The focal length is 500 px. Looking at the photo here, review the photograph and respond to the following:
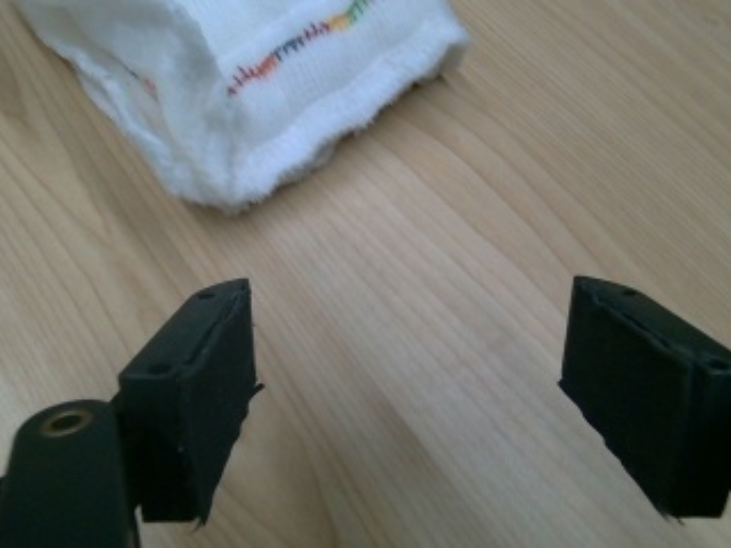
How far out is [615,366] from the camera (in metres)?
0.081

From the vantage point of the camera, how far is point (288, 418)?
0.432 feet

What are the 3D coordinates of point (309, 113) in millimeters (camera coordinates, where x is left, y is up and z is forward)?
(18, 52, 159)

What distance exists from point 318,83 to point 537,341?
0.107 m

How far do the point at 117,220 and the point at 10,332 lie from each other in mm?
40

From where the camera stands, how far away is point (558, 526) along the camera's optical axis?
13.5cm

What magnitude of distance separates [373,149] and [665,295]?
0.376 feet

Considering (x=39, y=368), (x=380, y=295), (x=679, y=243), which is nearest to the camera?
(x=39, y=368)

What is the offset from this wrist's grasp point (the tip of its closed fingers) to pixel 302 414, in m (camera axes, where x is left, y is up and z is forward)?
(0.026, -0.031, 0.020)

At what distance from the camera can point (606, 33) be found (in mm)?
232

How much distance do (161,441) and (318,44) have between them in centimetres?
13.3

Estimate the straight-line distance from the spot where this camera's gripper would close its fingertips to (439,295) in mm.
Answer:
46

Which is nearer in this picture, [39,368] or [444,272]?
[39,368]

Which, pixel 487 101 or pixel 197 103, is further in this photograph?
pixel 487 101

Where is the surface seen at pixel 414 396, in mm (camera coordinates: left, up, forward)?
(-14, -35, 141)

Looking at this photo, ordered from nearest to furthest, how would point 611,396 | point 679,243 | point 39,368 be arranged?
1. point 611,396
2. point 39,368
3. point 679,243

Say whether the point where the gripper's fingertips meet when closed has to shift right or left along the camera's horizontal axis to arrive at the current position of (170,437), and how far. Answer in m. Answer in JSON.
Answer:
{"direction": "left", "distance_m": 0.035}

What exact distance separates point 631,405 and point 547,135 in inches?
5.63

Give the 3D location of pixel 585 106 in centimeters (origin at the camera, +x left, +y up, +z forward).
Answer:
(-9.3, 7.0, 20.7)

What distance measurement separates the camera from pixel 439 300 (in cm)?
15.5

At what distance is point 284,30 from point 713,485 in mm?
156

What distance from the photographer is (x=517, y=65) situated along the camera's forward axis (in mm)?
209

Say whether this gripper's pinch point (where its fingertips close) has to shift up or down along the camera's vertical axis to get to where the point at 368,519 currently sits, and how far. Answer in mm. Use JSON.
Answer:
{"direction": "down", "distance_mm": 56}

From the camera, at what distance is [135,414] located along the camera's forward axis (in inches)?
2.53

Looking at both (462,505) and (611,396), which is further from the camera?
(462,505)

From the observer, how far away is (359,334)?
145 mm

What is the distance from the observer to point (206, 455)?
7.1 cm
